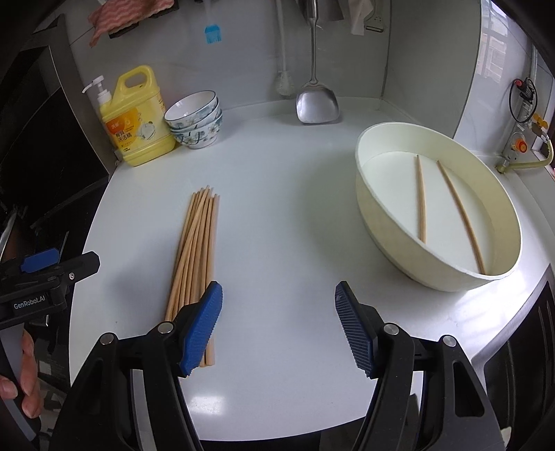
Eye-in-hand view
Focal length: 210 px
Prompt: For the log: distance between the point at (407, 253) and the point at (248, 329)? Give it in millimetres. Roughly is fine.
Response: 181 mm

Prompt: For the log: distance between the point at (114, 326) and the point at (300, 99)? Give it in millimetres. Roughly is fine.
Response: 520 mm

Prompt: For the log: distance between the point at (298, 129) and the point at (393, 147)? Give it in millimetres. Roughly is fine.
Response: 207 mm

